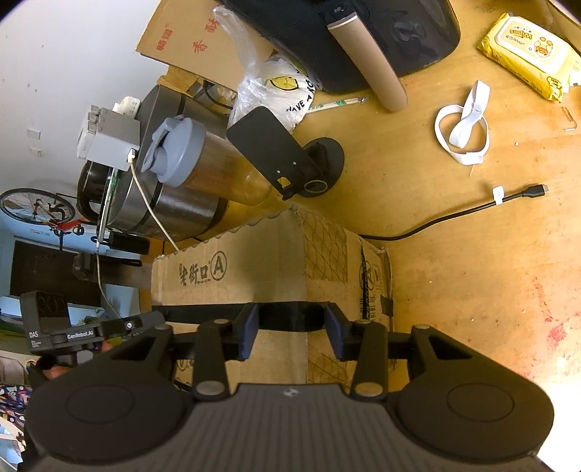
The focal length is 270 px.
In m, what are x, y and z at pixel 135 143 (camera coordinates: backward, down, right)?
(-0.333, -0.150, -0.227)

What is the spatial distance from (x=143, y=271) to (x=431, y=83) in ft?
2.405

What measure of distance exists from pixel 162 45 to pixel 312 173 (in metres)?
0.478

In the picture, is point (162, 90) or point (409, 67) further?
point (162, 90)

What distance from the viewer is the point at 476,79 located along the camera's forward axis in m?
0.226

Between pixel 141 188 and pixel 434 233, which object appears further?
pixel 141 188

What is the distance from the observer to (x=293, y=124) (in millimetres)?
409

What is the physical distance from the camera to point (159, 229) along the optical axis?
1.391 ft

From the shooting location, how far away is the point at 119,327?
219 millimetres

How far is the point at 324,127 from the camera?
0.376 meters

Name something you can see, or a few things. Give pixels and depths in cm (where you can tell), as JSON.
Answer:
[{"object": "cardboard tube", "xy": [367, 62], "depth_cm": 21.4}, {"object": "yellow wipes pack", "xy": [530, 55]}, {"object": "black cable", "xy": [453, 216]}, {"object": "white strap", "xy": [463, 127], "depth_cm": 21.8}]

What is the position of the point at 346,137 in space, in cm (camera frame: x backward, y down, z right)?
(-34.6, -14.8, 8.0)

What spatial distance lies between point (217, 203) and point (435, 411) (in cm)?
46.7

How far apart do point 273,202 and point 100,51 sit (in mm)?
1054

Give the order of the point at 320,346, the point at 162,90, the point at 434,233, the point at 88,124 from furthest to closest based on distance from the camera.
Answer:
the point at 162,90 → the point at 88,124 → the point at 434,233 → the point at 320,346

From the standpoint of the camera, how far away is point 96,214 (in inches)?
23.56

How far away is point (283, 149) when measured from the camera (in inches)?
11.45

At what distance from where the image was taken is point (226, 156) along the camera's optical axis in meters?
0.331
